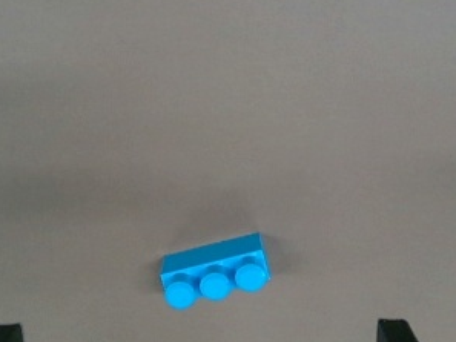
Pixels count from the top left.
Is the block seen at <208, 270>'s width under 3 centimetres? Answer yes or no.
no
How far is the block seen at <208, 270> from me, looking through this camera? No need to be exact. Don't use digits.
fifty-two centimetres
How long is the block seen at <208, 270> in actual size? No need to be exact. Don't use digits.
nine centimetres
